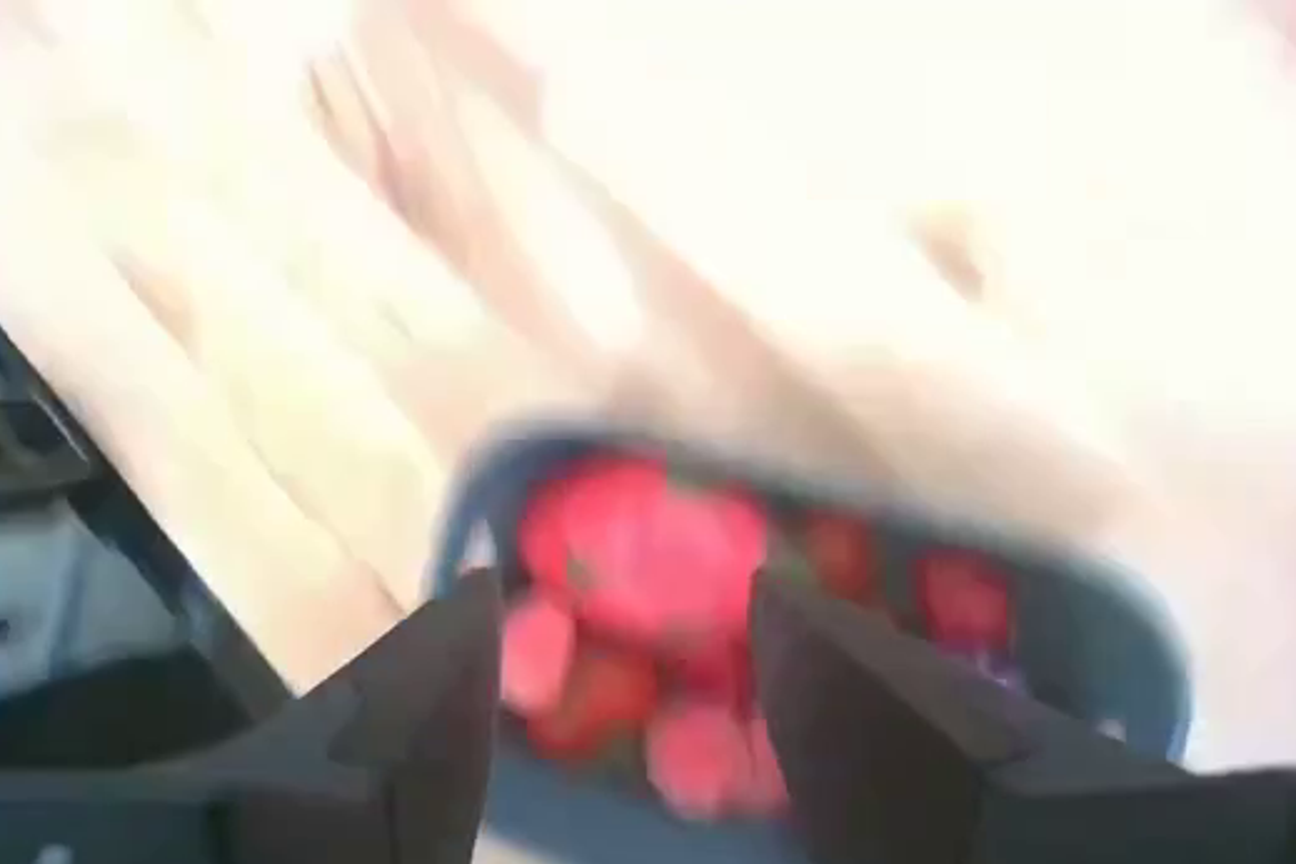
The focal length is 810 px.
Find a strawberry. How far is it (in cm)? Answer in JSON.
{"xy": [603, 710], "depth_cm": 21.4}
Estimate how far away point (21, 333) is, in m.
0.322
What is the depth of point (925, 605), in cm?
19.5
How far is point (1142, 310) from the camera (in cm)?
19.6
